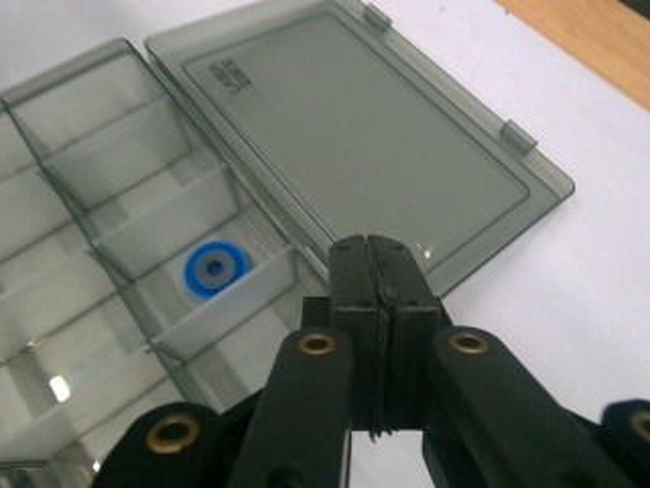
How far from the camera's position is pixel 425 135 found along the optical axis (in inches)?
9.83

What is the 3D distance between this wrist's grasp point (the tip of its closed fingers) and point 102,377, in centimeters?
10.5

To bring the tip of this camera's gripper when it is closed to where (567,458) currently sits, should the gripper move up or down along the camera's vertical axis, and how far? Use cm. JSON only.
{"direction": "down", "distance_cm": 1.7}

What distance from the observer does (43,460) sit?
6.53 inches

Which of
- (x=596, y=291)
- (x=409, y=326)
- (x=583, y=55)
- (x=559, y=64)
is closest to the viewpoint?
(x=409, y=326)

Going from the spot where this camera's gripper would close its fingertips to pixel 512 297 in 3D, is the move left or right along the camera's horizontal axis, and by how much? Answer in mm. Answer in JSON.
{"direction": "right", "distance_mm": 81}

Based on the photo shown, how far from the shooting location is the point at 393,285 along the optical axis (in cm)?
8.5

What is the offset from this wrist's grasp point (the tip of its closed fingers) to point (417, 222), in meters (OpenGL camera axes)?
(0.038, 0.017, -0.114)

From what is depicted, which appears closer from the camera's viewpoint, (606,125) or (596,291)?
(596,291)

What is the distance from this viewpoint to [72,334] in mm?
199

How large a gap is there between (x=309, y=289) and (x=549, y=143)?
0.528 feet

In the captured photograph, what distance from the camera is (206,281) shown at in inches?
7.92

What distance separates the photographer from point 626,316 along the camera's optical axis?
20.8cm

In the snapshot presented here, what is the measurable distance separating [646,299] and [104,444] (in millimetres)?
254

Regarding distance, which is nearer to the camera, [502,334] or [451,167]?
[502,334]

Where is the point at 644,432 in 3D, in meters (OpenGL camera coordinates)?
(0.040, -0.023, -0.054)

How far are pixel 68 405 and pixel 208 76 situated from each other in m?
0.194

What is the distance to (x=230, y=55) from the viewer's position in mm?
272

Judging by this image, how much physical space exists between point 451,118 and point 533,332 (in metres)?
0.126

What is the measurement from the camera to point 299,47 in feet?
0.907

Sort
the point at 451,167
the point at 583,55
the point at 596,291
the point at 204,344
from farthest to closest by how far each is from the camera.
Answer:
1. the point at 583,55
2. the point at 451,167
3. the point at 596,291
4. the point at 204,344

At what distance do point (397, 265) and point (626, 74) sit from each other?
30.1cm

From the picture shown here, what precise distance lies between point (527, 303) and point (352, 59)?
17.5cm

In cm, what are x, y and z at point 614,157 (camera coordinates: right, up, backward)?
(16.2, 4.9, -24.5)

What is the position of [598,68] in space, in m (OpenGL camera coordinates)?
(0.186, 0.120, -0.298)

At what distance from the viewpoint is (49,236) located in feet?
0.722
